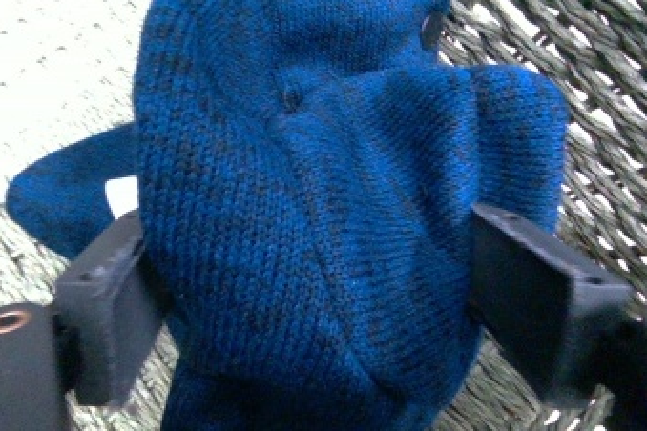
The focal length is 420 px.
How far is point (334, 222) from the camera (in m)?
0.078
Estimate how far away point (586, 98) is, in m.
0.134
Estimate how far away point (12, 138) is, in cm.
19.0
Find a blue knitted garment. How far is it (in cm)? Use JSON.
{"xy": [327, 145], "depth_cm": 8.4}
